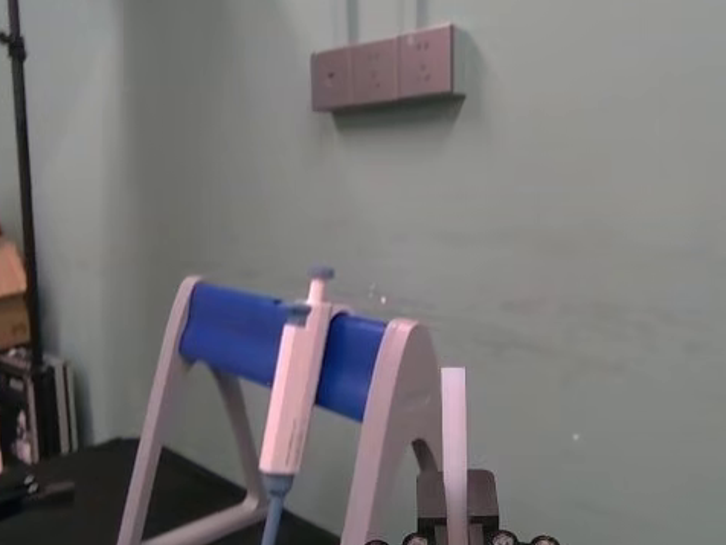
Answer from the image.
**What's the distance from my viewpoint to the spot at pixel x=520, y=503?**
0.783 m

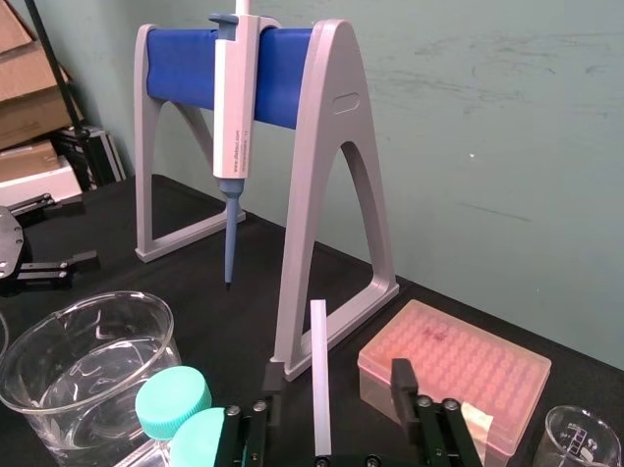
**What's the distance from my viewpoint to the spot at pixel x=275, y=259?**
0.501 m

